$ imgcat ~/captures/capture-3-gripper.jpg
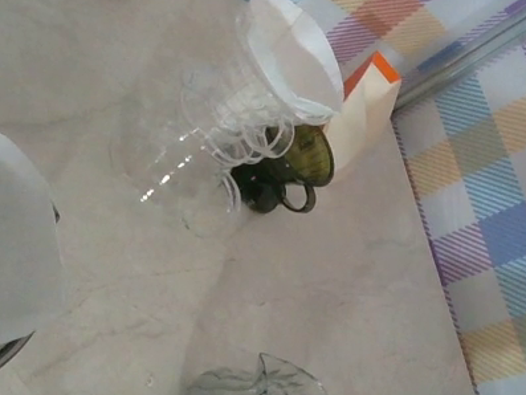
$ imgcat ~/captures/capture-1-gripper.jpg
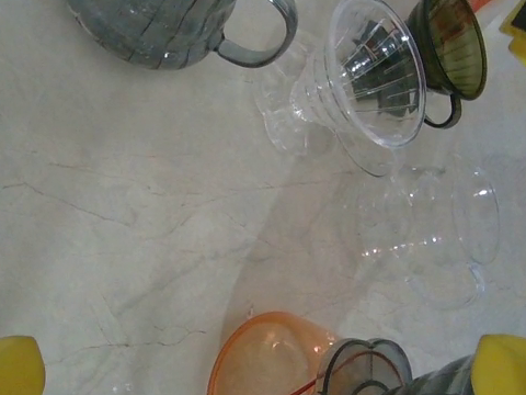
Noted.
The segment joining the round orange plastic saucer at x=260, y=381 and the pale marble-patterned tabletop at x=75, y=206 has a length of 17 cm.
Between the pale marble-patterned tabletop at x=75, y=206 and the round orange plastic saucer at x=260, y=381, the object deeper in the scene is the round orange plastic saucer.
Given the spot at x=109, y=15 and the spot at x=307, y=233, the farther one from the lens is the spot at x=307, y=233.
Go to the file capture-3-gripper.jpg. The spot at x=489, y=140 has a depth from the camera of 92 cm.
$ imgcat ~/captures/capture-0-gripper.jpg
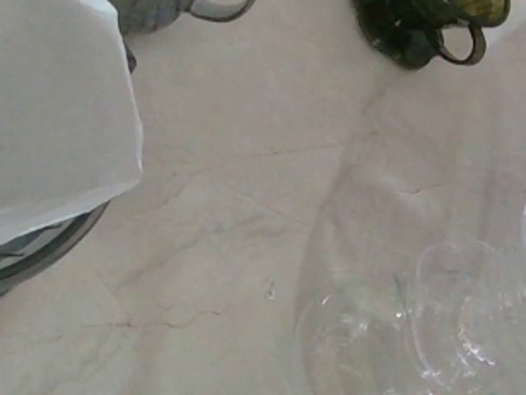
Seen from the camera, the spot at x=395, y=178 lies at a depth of 49 cm.
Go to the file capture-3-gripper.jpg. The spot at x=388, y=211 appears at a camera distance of 83 cm.
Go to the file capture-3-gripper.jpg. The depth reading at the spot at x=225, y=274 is 51 cm.
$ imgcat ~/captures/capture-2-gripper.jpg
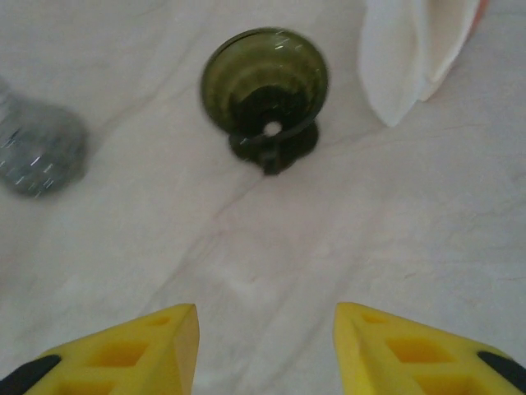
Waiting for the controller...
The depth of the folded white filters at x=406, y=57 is 30 cm.
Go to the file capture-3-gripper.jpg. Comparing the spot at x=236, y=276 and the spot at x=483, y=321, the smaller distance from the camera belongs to the spot at x=236, y=276.
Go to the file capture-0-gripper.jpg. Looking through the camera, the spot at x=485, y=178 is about 55 cm away.
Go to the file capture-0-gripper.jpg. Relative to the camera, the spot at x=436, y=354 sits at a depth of 45 cm.
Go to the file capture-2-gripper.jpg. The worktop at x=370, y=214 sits 30 cm from the camera.
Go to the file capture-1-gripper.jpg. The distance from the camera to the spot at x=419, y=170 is 46 cm.
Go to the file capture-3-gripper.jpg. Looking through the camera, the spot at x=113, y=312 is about 40 cm away.
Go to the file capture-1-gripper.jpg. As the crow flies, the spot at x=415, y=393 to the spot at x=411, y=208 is 28 cm.
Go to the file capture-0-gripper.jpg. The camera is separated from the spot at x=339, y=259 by 44 cm.
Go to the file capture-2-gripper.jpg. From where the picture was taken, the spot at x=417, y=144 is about 31 cm away.
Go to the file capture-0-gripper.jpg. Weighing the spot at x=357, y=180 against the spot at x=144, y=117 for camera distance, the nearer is the spot at x=144, y=117.
